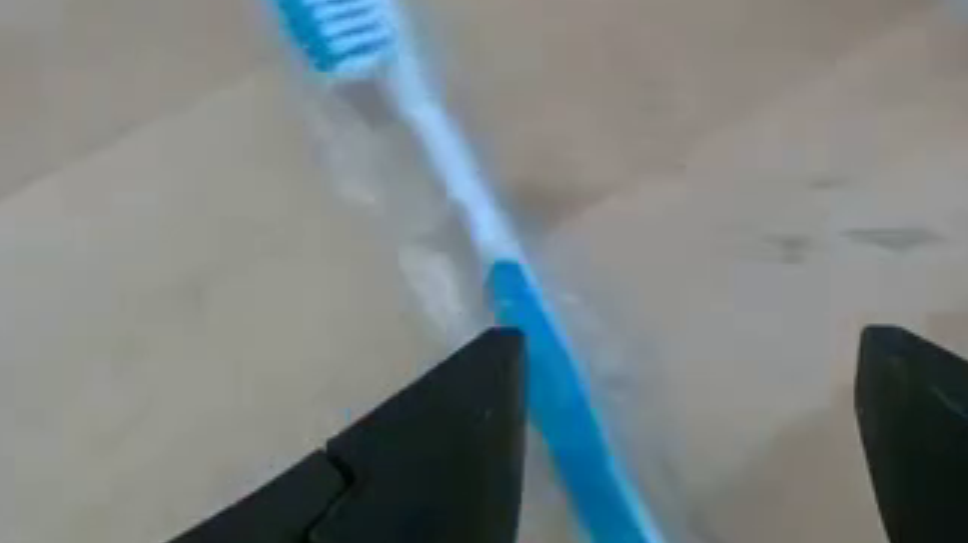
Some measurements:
<question>hmm, the wrapped blue toothbrush at <445, 211>... left of my hand or right?</question>
<answer>left</answer>
<question>How far in front of the tool tip does the wrapped blue toothbrush at <445, 211> sit along the gripper's axis, ignoring sideways offset? [centimeters] Digits only.</question>
<answer>4.5</answer>
